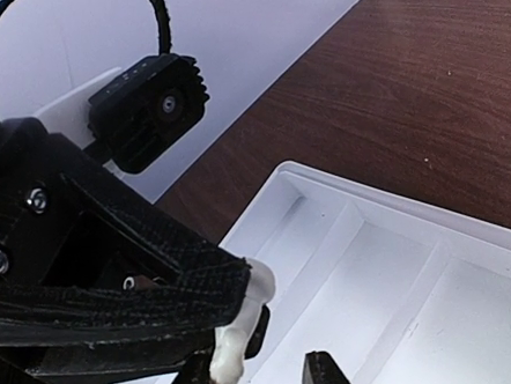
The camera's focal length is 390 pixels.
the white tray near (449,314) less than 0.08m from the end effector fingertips no
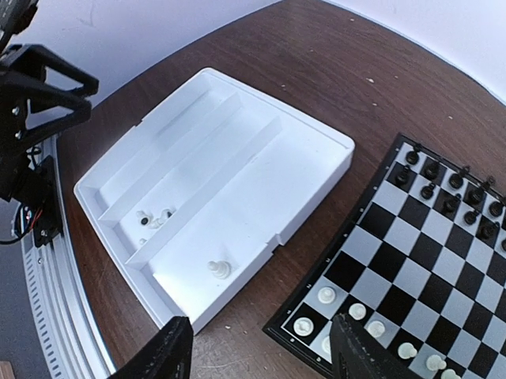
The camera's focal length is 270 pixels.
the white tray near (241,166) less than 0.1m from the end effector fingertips no
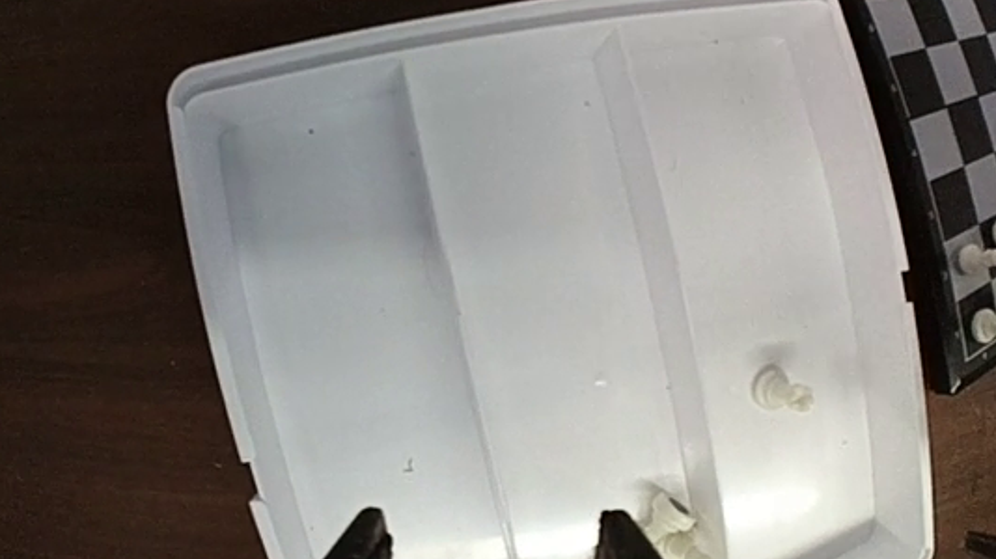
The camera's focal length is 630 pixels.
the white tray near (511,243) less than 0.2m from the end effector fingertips yes
